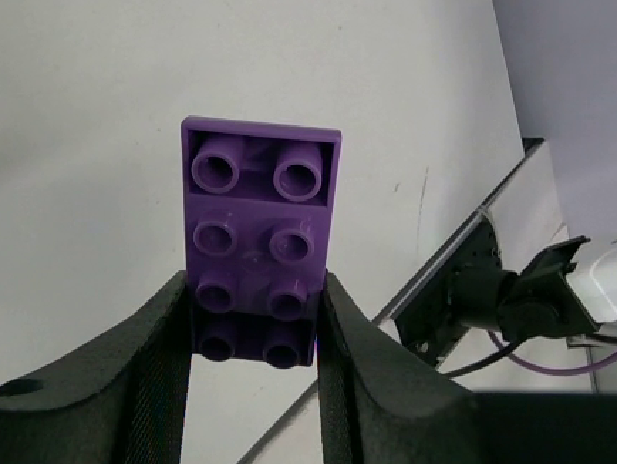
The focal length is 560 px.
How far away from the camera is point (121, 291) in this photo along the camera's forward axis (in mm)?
334

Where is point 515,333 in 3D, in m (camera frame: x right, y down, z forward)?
(0.190, 0.093, 0.525)

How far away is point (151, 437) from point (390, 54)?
0.476 m

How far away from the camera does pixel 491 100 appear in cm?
65.5

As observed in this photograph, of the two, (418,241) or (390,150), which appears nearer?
(390,150)

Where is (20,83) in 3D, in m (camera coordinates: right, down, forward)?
(-0.153, -0.079, 0.284)

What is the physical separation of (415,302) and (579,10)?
39.6 cm

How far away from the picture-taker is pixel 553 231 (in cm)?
78.6

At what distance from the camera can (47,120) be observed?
295 mm

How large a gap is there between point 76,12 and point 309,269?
26.0 cm

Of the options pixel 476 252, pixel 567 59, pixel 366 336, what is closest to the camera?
pixel 366 336

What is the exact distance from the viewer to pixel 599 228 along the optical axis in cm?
78.2

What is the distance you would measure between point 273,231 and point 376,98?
0.413 m

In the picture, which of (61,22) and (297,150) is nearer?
(297,150)

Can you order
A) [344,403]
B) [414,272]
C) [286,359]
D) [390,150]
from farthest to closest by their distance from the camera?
[414,272] > [390,150] > [286,359] > [344,403]

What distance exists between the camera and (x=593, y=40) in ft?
2.139

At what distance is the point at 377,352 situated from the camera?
9.3cm

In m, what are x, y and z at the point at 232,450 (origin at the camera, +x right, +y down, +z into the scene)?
(-0.055, 0.158, 0.404)

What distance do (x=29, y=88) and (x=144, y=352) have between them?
25.2 cm

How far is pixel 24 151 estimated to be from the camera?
287 millimetres

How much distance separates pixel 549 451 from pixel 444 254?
0.570 meters

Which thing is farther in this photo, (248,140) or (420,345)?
(420,345)

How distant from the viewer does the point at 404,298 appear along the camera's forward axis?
1.779ft
